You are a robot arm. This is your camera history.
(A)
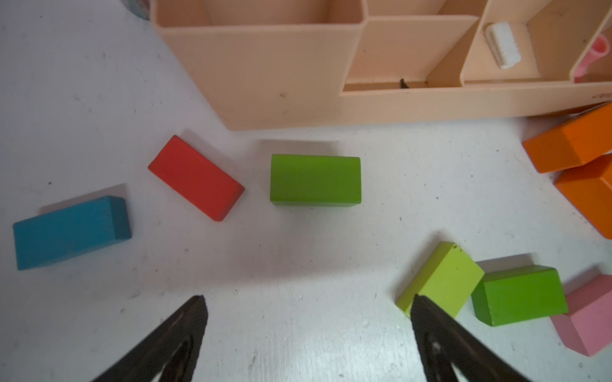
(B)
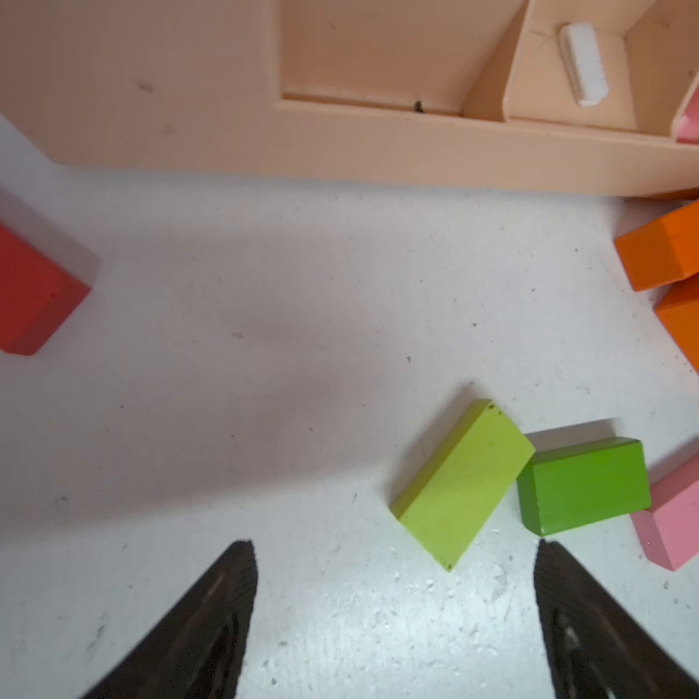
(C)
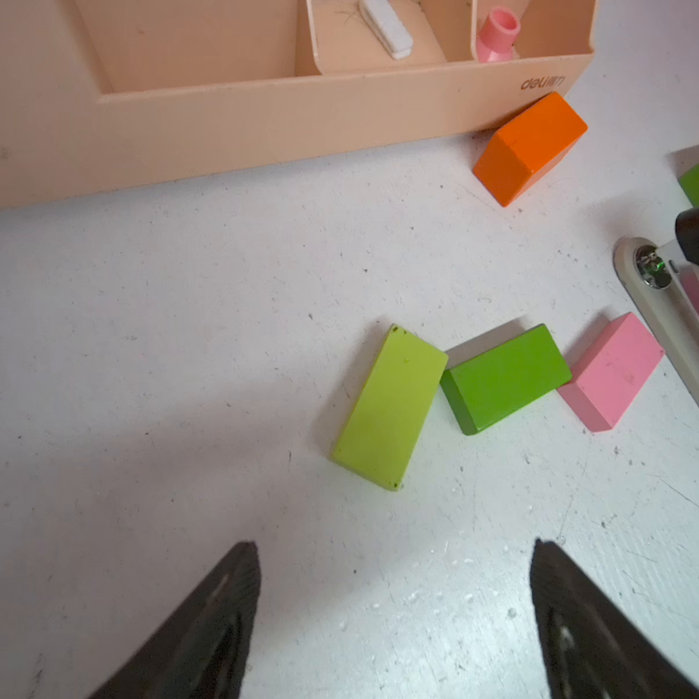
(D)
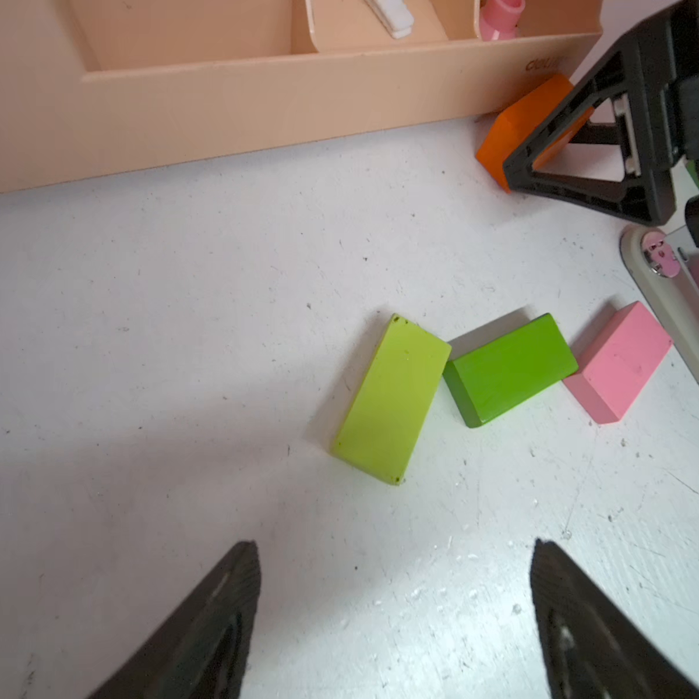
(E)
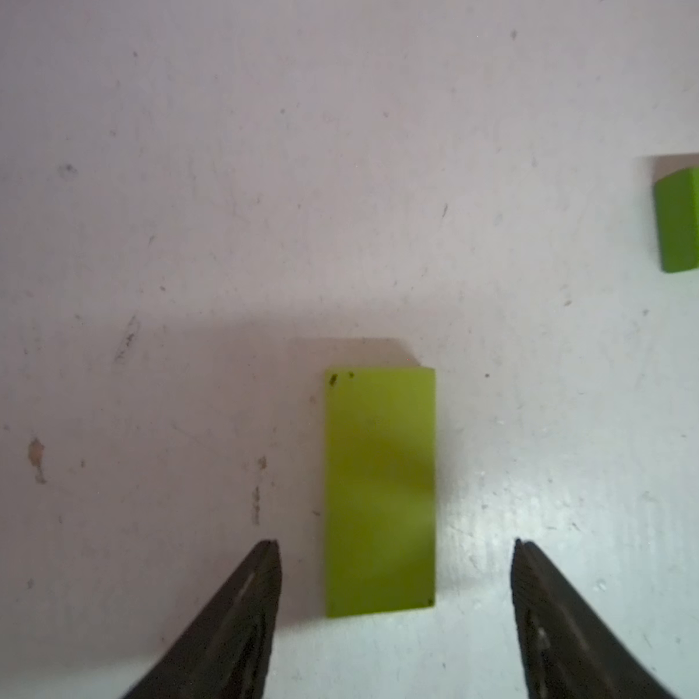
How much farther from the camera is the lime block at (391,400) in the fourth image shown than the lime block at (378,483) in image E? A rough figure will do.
5 cm.
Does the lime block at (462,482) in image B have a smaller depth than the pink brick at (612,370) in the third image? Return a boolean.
True
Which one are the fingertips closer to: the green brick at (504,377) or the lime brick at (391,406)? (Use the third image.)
The lime brick.
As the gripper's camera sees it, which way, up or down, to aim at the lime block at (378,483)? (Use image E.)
Up.
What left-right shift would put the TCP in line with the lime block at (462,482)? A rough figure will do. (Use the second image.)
Right: 3 cm.
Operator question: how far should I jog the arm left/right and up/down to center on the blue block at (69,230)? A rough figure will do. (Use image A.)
Left: 15 cm and up: 0 cm.
